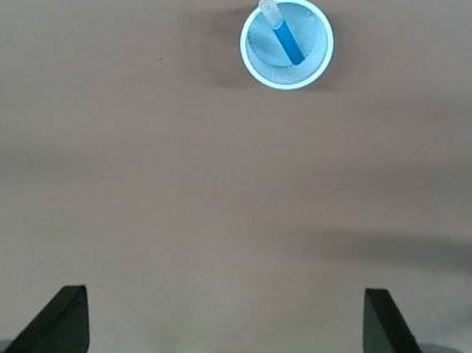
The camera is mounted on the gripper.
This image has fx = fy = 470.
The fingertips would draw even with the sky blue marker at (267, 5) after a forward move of 292 mm.
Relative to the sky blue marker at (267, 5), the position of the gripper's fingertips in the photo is lower.
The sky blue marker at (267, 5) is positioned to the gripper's right.
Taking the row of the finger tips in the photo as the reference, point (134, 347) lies below it.
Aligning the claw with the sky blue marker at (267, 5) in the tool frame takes 19 mm to the right and 142 mm up.
